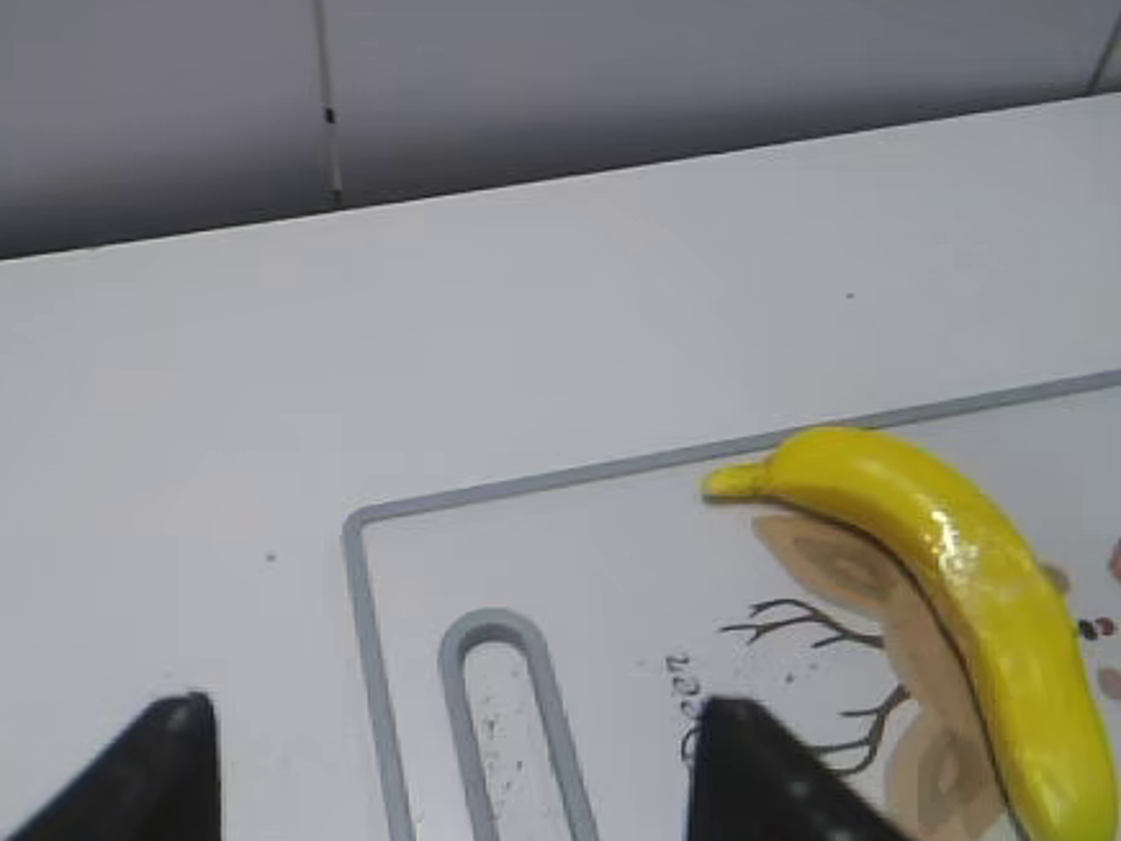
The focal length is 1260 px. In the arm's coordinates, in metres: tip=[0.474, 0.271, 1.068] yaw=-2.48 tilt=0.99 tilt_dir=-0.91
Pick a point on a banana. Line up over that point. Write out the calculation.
Banana: at (978, 623)
Spot straight below the gripper: below the picture
Offset right in the picture ~ 0.184 m
Offset up in the picture ~ 0.165 m
Picture right, in the arm's axes = (cos(yaw), sin(yaw)) = (cos(-2.48), sin(-2.48)) = (-0.789, -0.614)
Picture up, in the arm's axes = (-sin(yaw), cos(yaw)) = (0.614, -0.789)
Move = offset right * picture right + offset up * picture up = 0.184 * (-0.789, -0.614) + 0.165 * (0.614, -0.789) = (-0.044, -0.243) m
Target = tip + move = (0.474, 0.271) + (-0.044, -0.243) = (0.430, 0.028) m
Length of the move = sqrt((-0.044)**2 + (-0.243)**2) = 0.247 m
Lined up already (within 0.02 m)? 0.247 >= 0.02, so no
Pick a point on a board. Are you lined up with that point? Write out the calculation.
Board: at (631, 651)
Spot straight below the gripper: below the picture
Offset right in the picture ~ 0.073 m
Offset up in the picture ~ 0.170 m
Picture right, in the arm's axes = (cos(yaw), sin(yaw)) = (cos(-2.48), sin(-2.48)) = (-0.789, -0.614)
Picture up, in the arm's axes = (-sin(yaw), cos(yaw)) = (0.614, -0.789)
Move = offset right * picture right + offset up * picture up = 0.073 * (-0.789, -0.614) + 0.170 * (0.614, -0.789) = (0.047, -0.179) m
Target = tip + move = (0.474, 0.271) + (0.047, -0.179) = (0.521, 0.092) m
Length of the move = sqrt(0.047**2 + (-0.179)**2) = 0.185 m
Lined up (within 0.02 m)? 0.185 >= 0.02, so no
